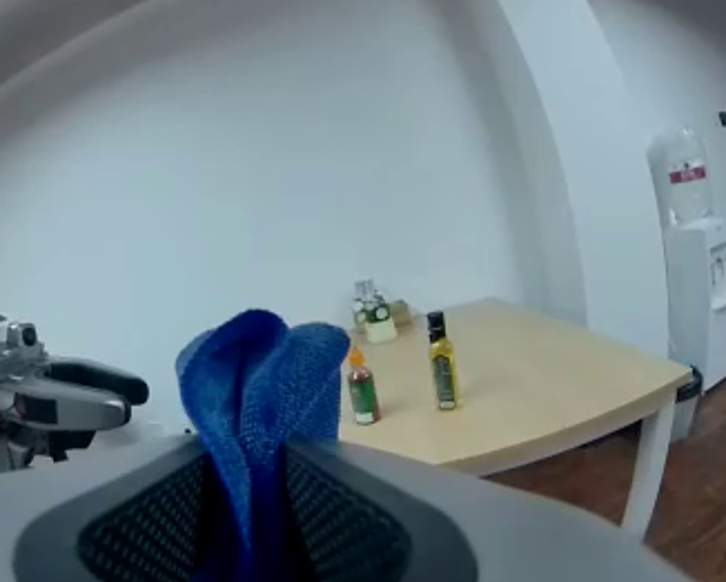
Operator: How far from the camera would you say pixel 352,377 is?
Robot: about 70.7 cm
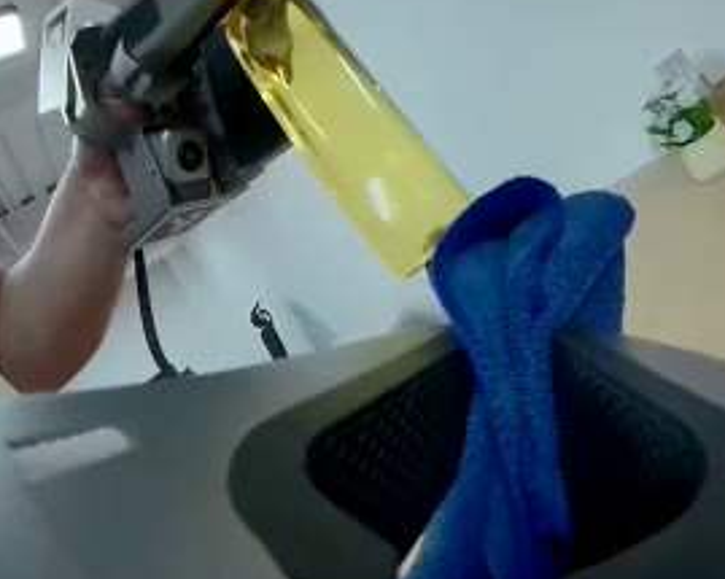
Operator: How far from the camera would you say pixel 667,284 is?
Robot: about 44.7 cm
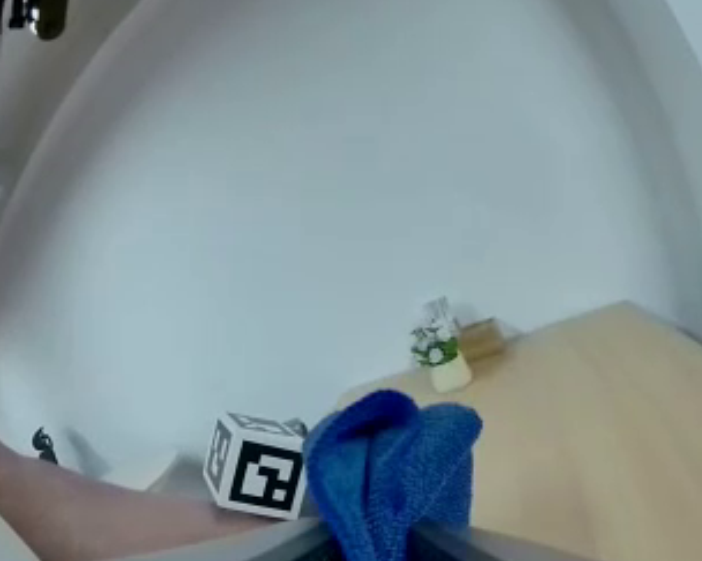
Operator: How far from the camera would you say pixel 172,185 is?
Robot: about 141.5 cm
